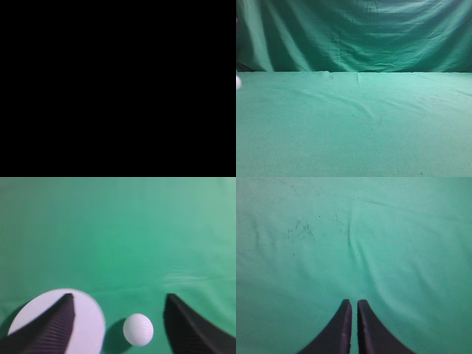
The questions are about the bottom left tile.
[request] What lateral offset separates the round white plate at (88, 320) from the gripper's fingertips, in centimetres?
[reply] left 4
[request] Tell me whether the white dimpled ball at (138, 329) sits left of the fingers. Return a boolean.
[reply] false
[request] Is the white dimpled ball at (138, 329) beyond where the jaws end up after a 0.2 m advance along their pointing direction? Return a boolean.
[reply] false
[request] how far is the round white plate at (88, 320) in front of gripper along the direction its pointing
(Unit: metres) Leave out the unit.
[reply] 0.10
